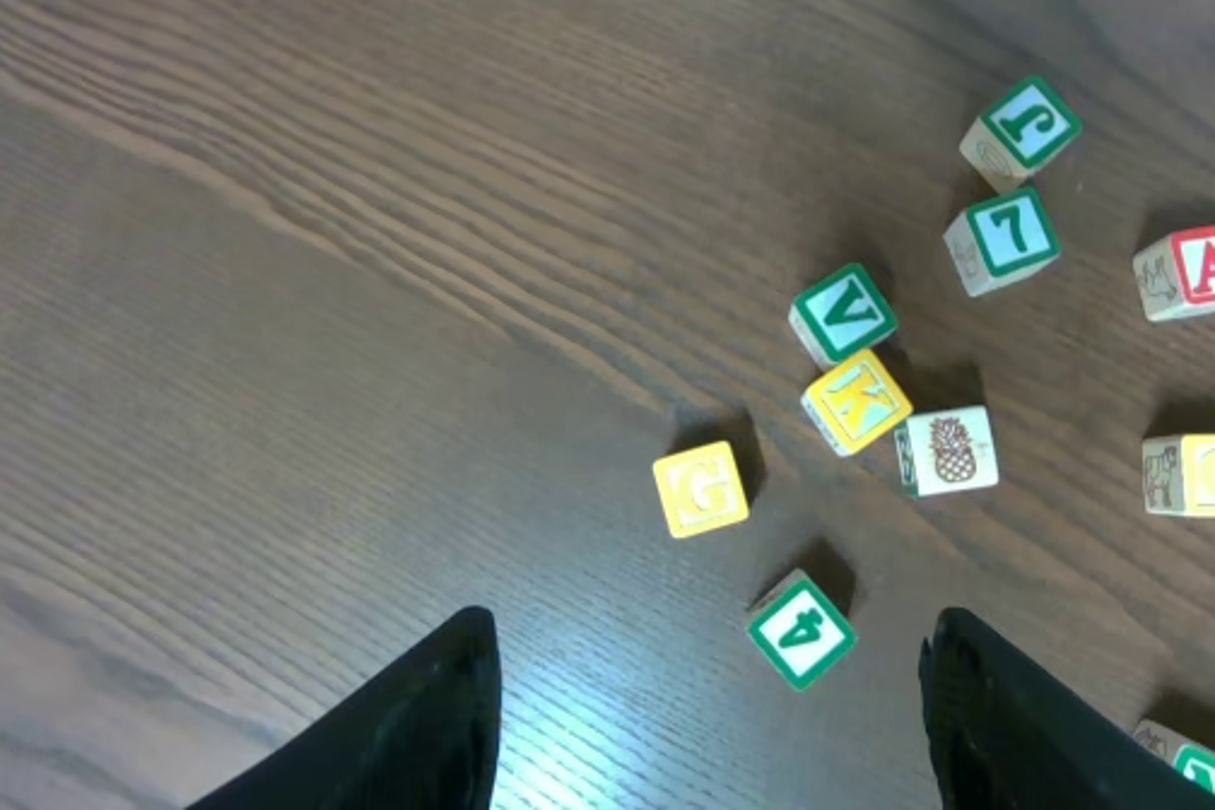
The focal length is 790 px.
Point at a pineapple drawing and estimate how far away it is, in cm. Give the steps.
Pixel: (948, 435)
Edge pixels: (946, 418), (959, 481)
Span in the image = √((959 − 946)² + (481 − 418)²) = 64 px
True span ≈ 2.4 cm
Distance = focal length × true span ÷ span in the image = 790 × 2.4 ÷ 64 = 29.6 cm
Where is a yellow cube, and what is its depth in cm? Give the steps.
Pixel: (857, 403)
Edge pixels: (821, 428), (890, 379)
Span in the image = √((890 − 821)² + (428 − 379)²) = 85 px
True span ≈ 3.2 cm
Distance = focal length × true span ÷ span in the image = 790 × 3.2 ÷ 85 = 29.7 cm
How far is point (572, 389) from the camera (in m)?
0.33
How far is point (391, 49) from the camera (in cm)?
35.5
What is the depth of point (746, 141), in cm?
34.2
